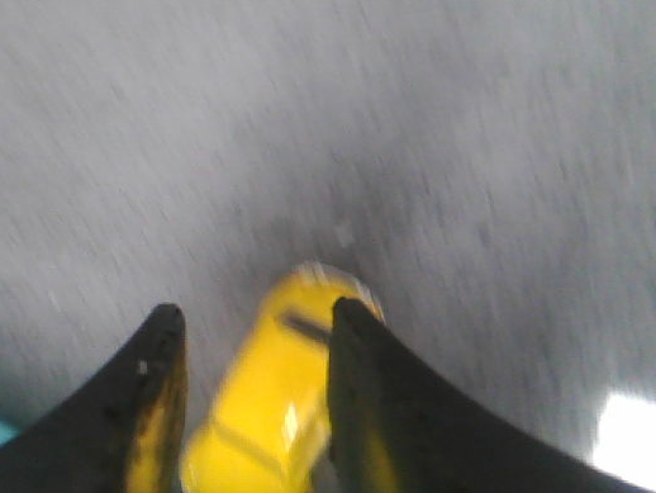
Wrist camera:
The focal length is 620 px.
- Figure out the distance from the fingertips to the yellow beetle. Measure in cm.
= 11.7
